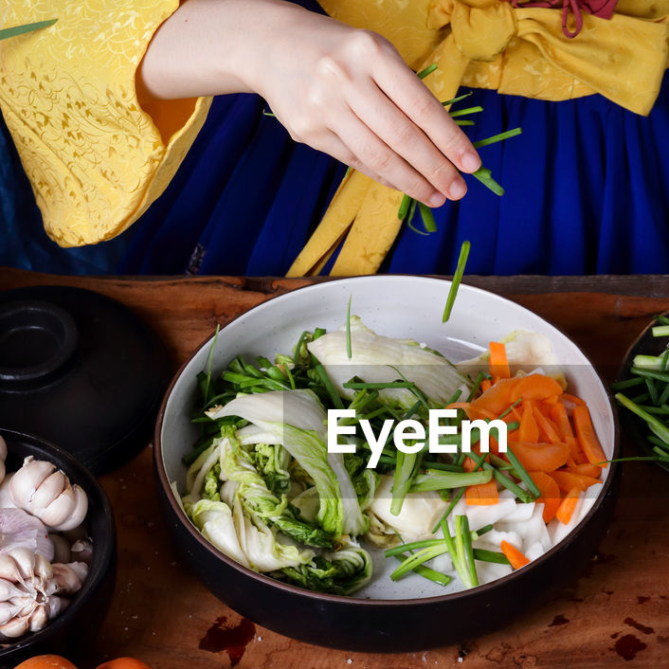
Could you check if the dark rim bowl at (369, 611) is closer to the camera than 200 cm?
Yes

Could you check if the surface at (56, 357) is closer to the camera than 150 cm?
Yes

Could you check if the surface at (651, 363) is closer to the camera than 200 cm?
Yes

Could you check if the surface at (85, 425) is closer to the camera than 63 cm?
No

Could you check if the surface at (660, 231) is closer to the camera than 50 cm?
No

